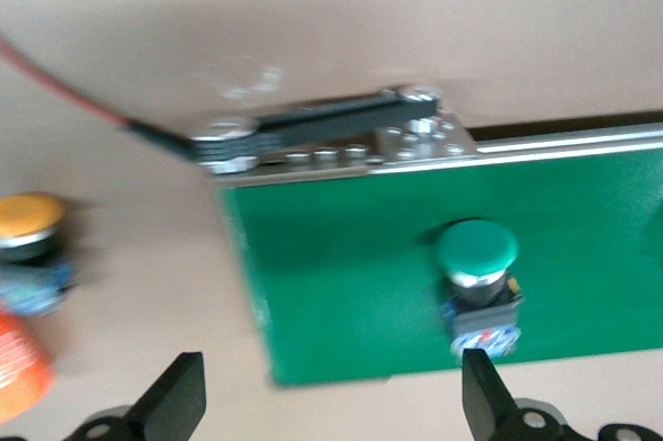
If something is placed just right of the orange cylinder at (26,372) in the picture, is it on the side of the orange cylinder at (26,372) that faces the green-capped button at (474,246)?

yes

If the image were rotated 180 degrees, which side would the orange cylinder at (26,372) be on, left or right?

right

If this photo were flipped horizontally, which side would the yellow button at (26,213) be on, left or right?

right

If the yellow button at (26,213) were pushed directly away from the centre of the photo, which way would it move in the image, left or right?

left

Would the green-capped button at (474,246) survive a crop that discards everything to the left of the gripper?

yes

